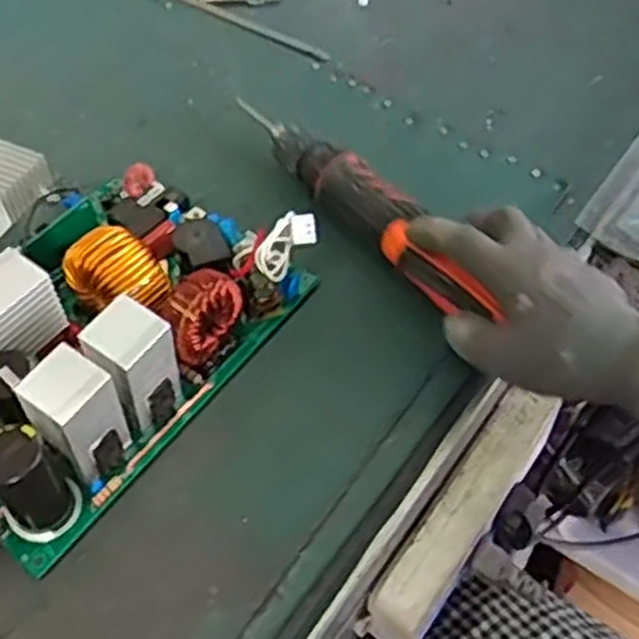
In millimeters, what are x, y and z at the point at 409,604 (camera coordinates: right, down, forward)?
(48, 152, 456)

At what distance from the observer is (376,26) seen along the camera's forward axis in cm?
66.8

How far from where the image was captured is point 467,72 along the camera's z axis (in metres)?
0.674

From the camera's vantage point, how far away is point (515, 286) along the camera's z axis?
429 mm

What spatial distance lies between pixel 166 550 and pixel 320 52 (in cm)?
41.5

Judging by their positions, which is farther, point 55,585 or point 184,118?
point 184,118

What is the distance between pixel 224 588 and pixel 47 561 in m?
0.088

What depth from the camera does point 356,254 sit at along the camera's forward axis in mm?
528

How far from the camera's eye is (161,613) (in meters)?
0.404

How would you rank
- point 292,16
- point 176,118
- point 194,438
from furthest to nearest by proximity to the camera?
point 292,16, point 176,118, point 194,438

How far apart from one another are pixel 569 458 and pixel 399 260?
253 millimetres

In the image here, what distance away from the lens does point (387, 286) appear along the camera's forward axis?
1.681 feet

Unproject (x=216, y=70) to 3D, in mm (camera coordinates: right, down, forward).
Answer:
(-82, -198, 657)

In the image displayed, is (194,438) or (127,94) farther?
(127,94)

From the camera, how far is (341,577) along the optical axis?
1.384 feet

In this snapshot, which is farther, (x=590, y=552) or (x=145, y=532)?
(x=590, y=552)

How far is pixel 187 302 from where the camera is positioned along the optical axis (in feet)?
1.448

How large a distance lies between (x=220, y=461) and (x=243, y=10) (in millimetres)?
426

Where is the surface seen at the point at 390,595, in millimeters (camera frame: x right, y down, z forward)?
(38, 147, 456)

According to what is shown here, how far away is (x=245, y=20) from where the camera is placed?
69.6 centimetres

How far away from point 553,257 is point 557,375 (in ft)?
0.217

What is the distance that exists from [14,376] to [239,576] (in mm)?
148

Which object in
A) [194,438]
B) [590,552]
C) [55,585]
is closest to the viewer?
[55,585]
